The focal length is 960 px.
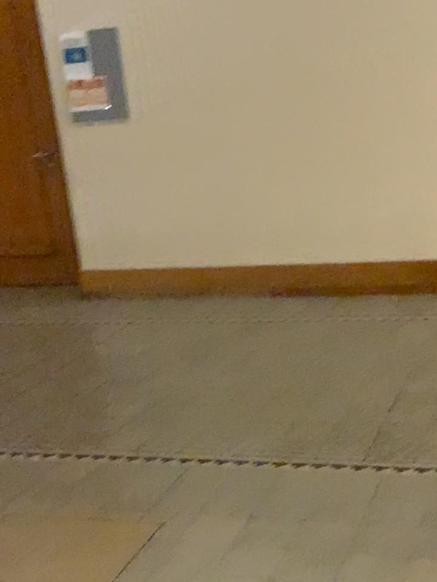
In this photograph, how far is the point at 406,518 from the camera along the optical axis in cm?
321

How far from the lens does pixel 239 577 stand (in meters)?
2.96

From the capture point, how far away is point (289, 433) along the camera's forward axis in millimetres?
4065

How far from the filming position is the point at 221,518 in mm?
3383

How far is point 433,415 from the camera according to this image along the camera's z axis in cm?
407

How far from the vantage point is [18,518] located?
141 inches
